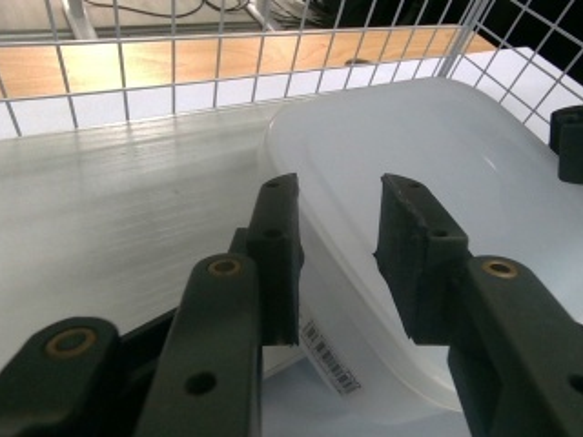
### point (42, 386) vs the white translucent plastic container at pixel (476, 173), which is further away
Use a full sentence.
Between the white translucent plastic container at pixel (476, 173) and point (42, 386), the one that lies farther from the camera is the white translucent plastic container at pixel (476, 173).

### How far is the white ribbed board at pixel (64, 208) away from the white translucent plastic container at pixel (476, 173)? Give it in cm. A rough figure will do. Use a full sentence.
distance from the white ribbed board at pixel (64, 208) to the white translucent plastic container at pixel (476, 173) is roughly 18 cm

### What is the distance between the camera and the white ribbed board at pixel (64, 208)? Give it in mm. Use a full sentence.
Relative to the camera, the white ribbed board at pixel (64, 208) sits at a depth of 177 mm.

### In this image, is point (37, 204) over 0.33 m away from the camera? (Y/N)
N

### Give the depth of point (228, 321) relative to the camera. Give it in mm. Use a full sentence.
The camera is separated from point (228, 321) by 59 mm.

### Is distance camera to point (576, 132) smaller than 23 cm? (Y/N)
Y

